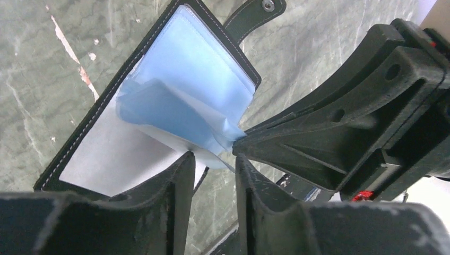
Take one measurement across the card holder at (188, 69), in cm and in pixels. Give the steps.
Physical size ≈ 9.8 cm
Edge pixels: (107, 87), (215, 167)
Size in the image = √((215 - 107)² + (167 - 87)²) = 134 px
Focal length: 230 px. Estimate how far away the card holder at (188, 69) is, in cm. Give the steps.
Distance from the camera = focal length × physical size / size in the image = 230 × 9.8 / 134 = 16.8 cm
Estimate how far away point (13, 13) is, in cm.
10.9
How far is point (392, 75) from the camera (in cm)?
10.8
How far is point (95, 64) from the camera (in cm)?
13.4
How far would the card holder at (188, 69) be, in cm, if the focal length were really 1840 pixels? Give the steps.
Distance from the camera = focal length × physical size / size in the image = 1840 × 9.8 / 134 = 134.6 cm
